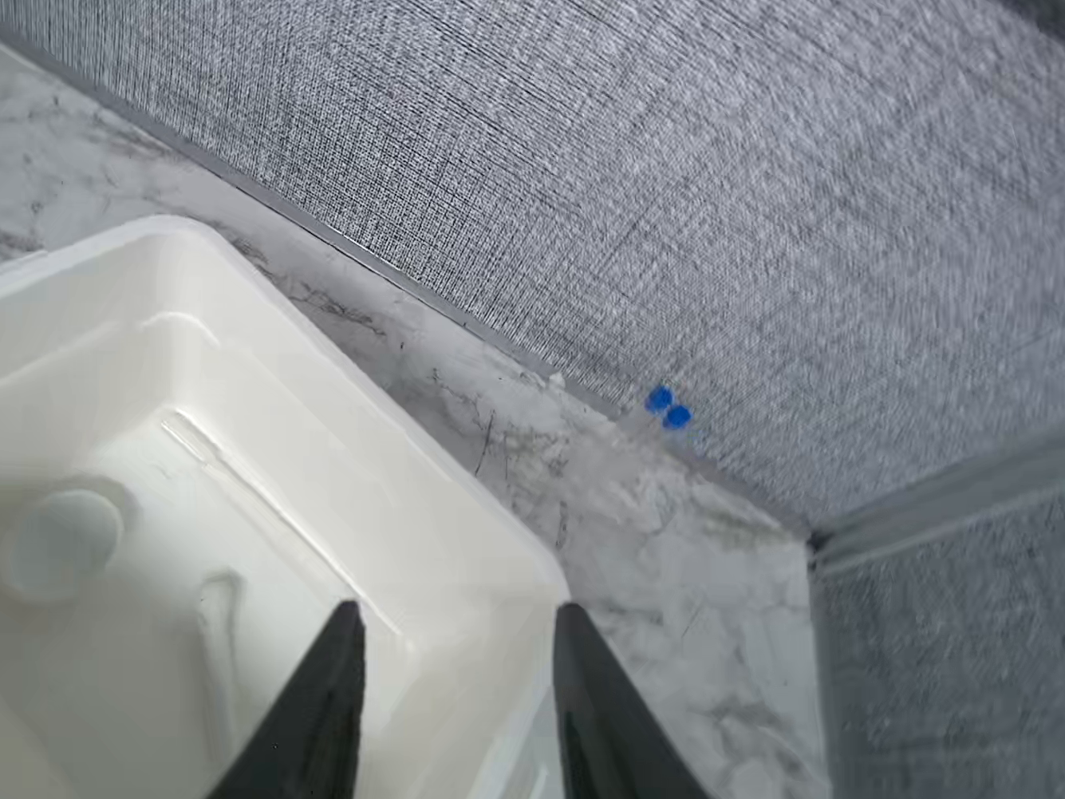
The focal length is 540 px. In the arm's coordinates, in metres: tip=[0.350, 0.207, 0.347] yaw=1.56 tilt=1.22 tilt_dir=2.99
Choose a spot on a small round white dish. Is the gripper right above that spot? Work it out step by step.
Small round white dish: at (64, 543)
Spot straight below the gripper: (262, 778)
Offset right in the image ≈ -0.155 m
Offset up in the image ≈ 0.114 m
Image right, in the arm's axes = (cos(yaw), sin(yaw)) = (cos(1.56), sin(1.56)) = (0.011, 1.000)
Image up, in the arm's axes = (-sin(yaw), cos(yaw)) = (-1.000, 0.011)
Move = offset right × image right + offset up × image up = -0.155 × (0.011, 1.000) + 0.114 × (-1.000, 0.011) = (-0.116, -0.154) m
Goal = tip + move = (0.350, 0.207) + (-0.116, -0.154) = (0.234, 0.053) m
Distance to move = √((-0.116)² + (-0.154)²) = 0.193 m
Lined up (within 0.02 m)? 0.193 ≥ 0.02, so no
